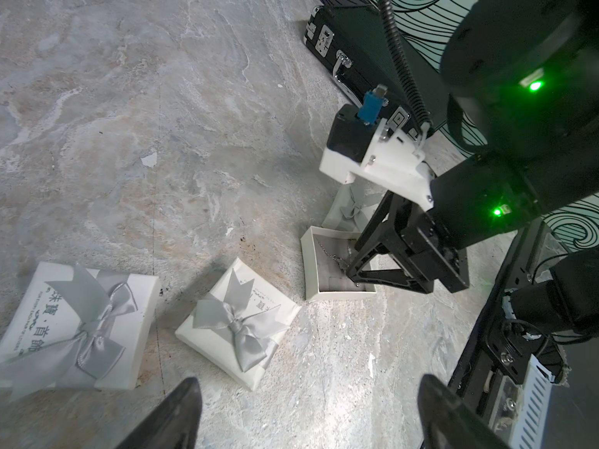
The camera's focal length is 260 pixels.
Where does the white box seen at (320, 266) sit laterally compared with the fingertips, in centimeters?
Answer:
1.3 cm to the right
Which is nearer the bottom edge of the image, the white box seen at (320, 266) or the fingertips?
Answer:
the fingertips
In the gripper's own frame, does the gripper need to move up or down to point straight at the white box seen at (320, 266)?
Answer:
down
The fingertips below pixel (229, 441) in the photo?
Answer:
no
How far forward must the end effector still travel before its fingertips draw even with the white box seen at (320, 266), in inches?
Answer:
7.6 in
